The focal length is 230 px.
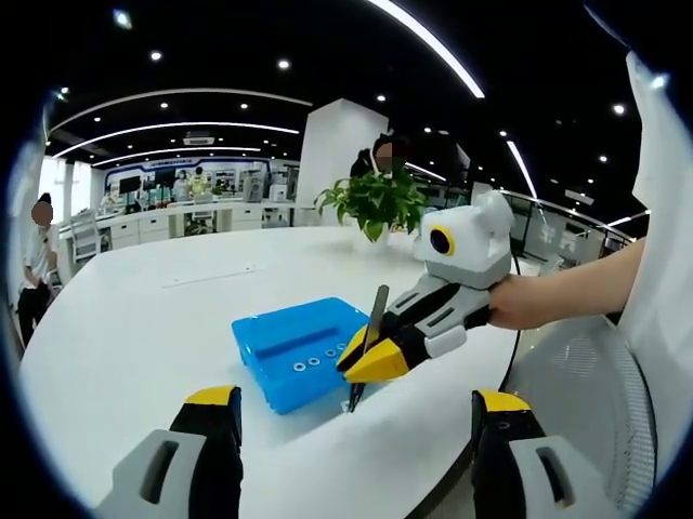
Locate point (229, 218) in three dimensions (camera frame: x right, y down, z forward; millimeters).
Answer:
(-1571, -739, 2356)

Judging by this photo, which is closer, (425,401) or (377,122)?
(425,401)

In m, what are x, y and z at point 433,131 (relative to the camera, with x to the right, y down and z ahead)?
(1.256, -2.528, 3.124)

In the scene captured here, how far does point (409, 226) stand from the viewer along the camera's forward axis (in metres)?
0.786

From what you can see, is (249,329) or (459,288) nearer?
(459,288)

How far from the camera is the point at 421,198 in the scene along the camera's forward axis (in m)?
0.770

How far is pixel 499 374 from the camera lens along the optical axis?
0.283 m

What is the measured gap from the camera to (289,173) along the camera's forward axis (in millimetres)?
4789

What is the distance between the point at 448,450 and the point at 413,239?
1.238 metres

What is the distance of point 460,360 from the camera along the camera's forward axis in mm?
316

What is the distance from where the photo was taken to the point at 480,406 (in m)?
0.082

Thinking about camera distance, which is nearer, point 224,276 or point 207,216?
point 224,276

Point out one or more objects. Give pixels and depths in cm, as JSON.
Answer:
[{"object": "container", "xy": [293, 350], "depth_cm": 29.1}, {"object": "tweezers", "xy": [368, 341], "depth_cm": 17.5}, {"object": "potted plant", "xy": [374, 199], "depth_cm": 67.8}]

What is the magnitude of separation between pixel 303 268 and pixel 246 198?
2.892 metres

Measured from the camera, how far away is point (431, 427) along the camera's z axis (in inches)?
7.91

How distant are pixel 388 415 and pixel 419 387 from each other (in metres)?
0.064

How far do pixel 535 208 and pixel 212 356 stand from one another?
6111 millimetres

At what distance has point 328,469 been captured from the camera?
14.7 centimetres
